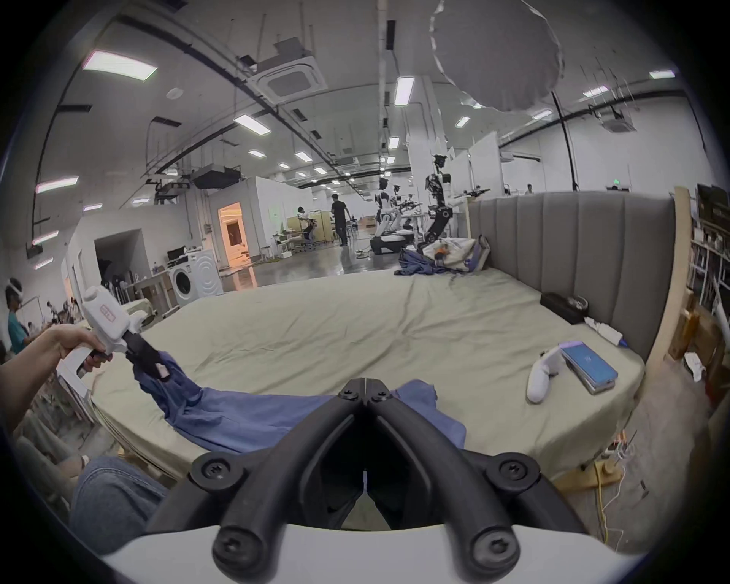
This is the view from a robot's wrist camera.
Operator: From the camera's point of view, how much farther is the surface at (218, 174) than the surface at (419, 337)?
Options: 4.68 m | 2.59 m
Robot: 4.68 m
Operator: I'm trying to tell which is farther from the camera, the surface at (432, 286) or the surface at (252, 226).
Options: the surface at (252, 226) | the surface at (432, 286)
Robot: the surface at (252, 226)
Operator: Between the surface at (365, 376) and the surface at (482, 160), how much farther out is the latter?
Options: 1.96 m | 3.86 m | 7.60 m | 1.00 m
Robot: 1.96 m
